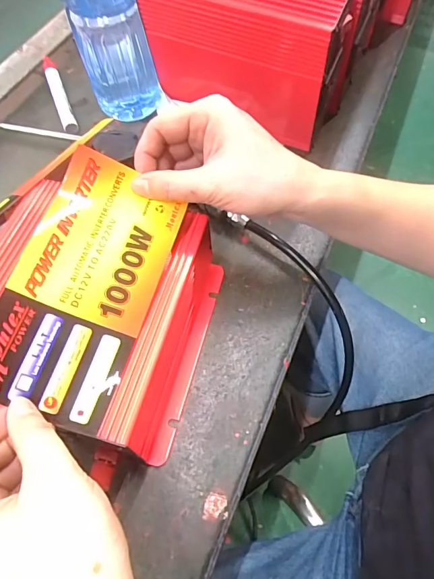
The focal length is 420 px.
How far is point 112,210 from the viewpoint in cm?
27.3

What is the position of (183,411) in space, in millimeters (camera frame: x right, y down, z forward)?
(-24, 88, 301)

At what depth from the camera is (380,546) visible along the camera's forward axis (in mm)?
305

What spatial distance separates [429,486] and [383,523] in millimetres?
77

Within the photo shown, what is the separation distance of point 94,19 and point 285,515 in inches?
36.60

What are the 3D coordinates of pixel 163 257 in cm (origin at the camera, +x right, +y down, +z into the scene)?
(-3.6, -2.1, 27.6)

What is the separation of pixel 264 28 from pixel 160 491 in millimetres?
339

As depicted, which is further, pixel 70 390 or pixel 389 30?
pixel 389 30

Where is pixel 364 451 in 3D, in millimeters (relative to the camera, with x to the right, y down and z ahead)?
(170, 186, 479)

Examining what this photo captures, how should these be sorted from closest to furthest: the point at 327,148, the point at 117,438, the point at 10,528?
the point at 10,528
the point at 117,438
the point at 327,148

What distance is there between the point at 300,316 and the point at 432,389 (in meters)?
0.24

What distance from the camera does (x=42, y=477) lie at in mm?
185

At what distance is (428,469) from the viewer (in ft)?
0.85

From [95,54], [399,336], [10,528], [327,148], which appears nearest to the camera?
[10,528]

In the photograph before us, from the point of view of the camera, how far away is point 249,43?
33.0cm

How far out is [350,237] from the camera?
0.31 metres

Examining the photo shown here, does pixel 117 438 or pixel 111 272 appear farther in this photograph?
pixel 111 272

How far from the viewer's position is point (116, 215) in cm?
27.4

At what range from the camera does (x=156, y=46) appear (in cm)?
37.9

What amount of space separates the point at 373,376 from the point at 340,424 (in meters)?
0.07

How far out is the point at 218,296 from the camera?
1.135 feet

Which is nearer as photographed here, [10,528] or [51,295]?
[10,528]

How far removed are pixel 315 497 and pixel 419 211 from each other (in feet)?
2.69
